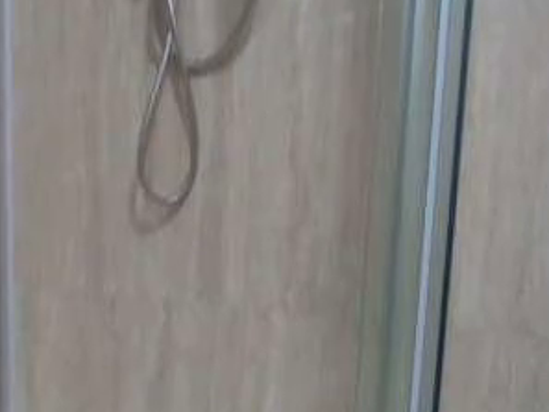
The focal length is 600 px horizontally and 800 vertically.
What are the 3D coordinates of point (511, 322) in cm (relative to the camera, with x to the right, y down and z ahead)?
(40.2, 15.6, 112.2)

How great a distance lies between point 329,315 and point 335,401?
11.9cm

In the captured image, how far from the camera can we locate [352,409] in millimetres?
1108

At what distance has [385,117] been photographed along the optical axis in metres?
1.127

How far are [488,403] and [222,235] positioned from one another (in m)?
0.521

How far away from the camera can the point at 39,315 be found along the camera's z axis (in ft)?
3.683

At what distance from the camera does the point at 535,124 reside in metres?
1.133

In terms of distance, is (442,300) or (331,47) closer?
(442,300)

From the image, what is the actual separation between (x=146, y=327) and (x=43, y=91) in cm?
39.8

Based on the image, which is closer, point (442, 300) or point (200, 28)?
point (442, 300)

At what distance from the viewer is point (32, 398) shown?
1.117 m

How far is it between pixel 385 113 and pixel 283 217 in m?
0.221

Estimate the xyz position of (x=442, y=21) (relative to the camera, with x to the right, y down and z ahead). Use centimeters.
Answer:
(17.9, -15.1, 73.5)

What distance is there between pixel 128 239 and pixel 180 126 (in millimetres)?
186

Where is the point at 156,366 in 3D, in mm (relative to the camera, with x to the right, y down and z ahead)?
(-228, 229, 1113)

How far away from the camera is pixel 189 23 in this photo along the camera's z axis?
1.132 m

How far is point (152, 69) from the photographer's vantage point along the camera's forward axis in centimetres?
113.0

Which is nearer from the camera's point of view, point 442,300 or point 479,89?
point 442,300

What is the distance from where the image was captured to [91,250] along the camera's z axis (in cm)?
112.3

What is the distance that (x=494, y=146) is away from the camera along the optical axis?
44.67 inches

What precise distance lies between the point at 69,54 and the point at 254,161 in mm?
386
